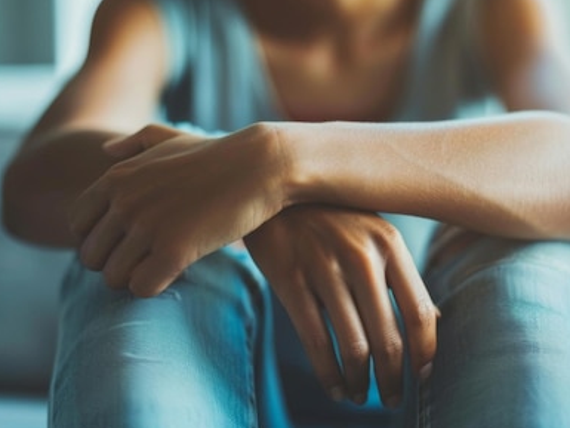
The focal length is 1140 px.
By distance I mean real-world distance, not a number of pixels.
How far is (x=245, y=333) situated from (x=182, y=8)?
1.60 ft

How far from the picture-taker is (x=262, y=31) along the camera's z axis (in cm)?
120

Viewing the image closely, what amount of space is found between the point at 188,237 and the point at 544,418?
0.26 metres

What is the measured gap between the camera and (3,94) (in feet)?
5.42

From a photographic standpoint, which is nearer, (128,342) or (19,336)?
(128,342)

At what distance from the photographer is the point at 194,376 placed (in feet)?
2.32

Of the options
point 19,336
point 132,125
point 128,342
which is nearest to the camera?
point 128,342

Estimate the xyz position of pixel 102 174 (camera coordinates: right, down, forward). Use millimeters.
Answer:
(-139, -31, 880)

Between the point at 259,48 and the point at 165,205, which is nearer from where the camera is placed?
the point at 165,205

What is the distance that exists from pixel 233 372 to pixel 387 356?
0.33 feet

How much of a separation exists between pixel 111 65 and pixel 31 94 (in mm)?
626

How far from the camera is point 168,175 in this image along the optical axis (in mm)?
779

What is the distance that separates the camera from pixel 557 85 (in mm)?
1008

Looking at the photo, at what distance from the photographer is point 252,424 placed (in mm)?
730

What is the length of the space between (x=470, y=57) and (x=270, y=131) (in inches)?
17.4

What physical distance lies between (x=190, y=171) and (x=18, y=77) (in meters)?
1.11

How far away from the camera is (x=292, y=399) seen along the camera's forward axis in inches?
38.5

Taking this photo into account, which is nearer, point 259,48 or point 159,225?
point 159,225

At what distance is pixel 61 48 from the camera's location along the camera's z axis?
1.99 m

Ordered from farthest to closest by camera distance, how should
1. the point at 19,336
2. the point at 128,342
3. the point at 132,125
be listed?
1. the point at 19,336
2. the point at 132,125
3. the point at 128,342

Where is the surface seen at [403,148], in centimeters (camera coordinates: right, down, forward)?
(8, -5, 79)

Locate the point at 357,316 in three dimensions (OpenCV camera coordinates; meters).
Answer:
(0.05, 0.07, 0.75)

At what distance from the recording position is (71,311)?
2.57 ft
